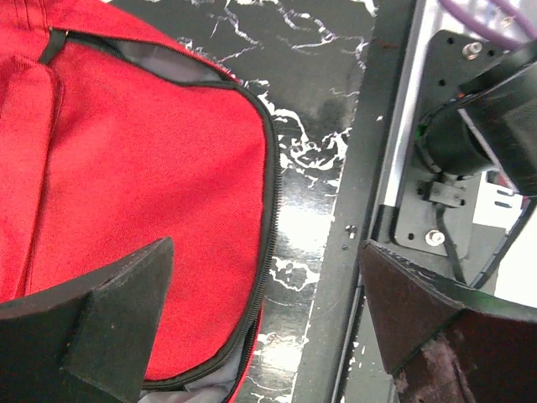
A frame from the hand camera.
- How far off are the gripper fingertips from the bag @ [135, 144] (meters)? Format: JSON
- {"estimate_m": 0.140}
- From the jaws, how far left or right is the black zipper pull strap (meters)? Format: JSON Positive means right.
- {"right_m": -0.160}
- Depth reading at the black zipper pull strap (meters)? Format: JSON
- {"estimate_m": 0.244}
